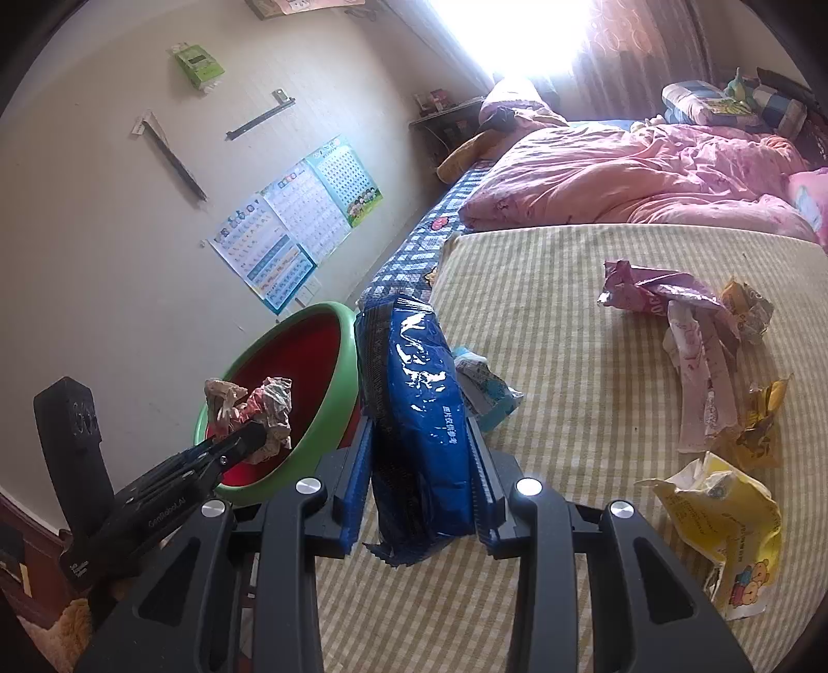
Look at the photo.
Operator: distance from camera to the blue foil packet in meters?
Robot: 0.093 m
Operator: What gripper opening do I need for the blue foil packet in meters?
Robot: 0.031 m
